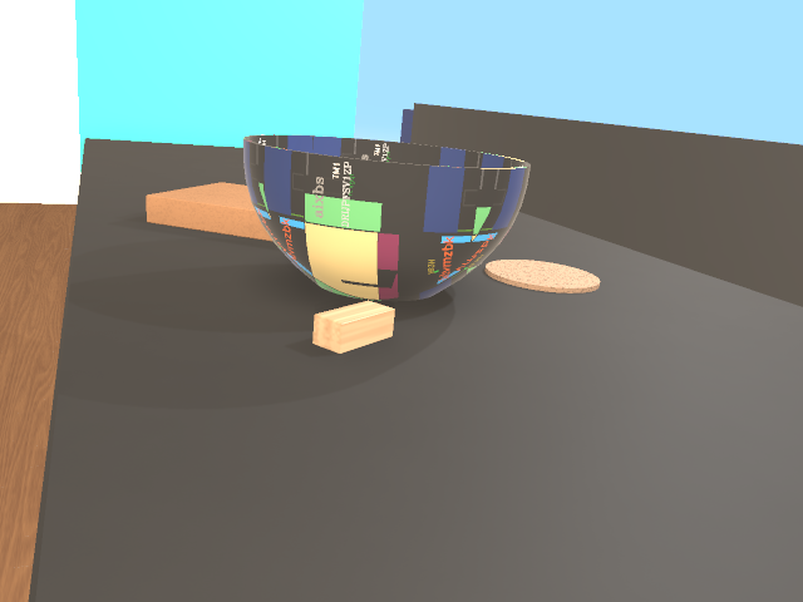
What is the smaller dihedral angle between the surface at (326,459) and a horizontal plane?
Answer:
approx. 0°
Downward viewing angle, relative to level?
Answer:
approx. 16°
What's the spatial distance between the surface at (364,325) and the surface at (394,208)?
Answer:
approx. 7.5 centimetres
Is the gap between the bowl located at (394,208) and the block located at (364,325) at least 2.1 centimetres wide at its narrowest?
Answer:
yes
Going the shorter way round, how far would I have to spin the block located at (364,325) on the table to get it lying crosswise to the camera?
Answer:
approx. 52°
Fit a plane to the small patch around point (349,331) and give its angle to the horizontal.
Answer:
approx. 90°
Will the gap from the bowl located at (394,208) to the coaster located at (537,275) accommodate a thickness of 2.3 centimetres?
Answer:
yes
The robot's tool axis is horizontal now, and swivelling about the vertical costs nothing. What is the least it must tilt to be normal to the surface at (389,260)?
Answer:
approx. 35°
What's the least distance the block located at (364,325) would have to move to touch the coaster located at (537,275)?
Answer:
approx. 17.9 centimetres
